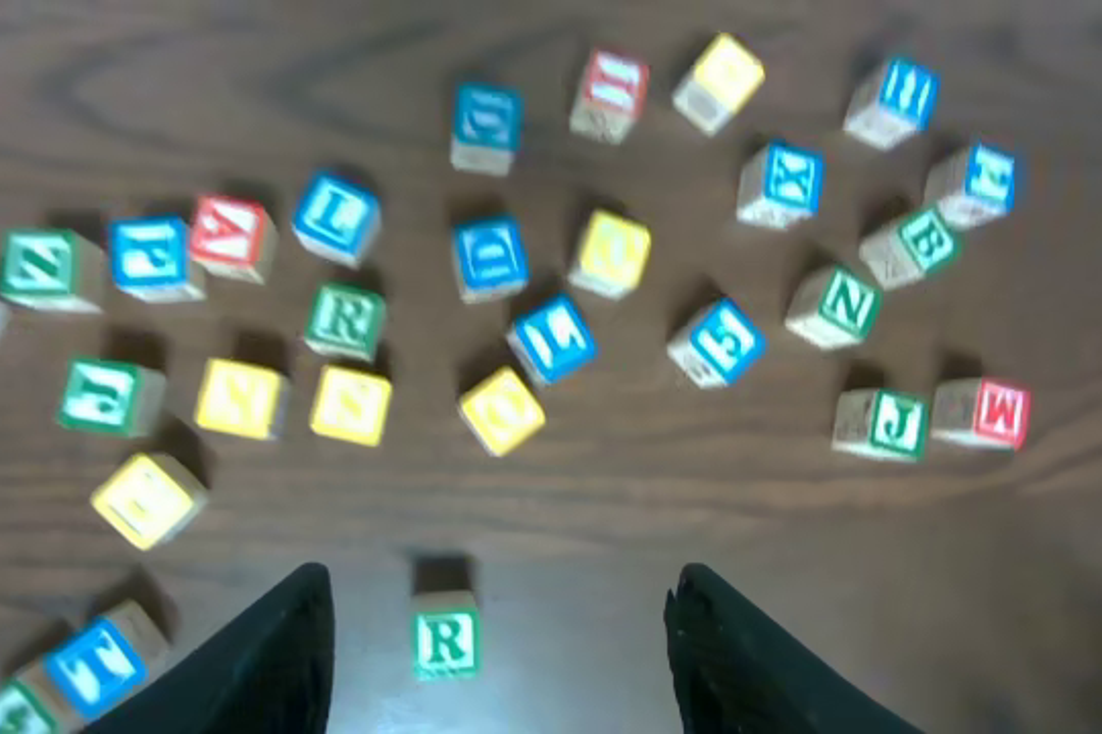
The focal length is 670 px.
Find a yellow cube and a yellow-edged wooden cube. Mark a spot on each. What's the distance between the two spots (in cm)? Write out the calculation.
Yellow cube: at (503, 414), depth ≈ 30.7 cm
Yellow-edged wooden cube: at (243, 388), depth ≈ 29.2 cm
Gap in the image plane ≈ 11.5 cm
Depth gap = 30.7 - 29.2 = 1.5 cm
Straight-line distance = sqrt(gap in the image plane^2 + depth gap^2) = sqrt(11.5^2 + 1.5^2) = 11.6 cm
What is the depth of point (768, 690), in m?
0.063
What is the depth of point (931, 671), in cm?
35.5
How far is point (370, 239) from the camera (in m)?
0.328
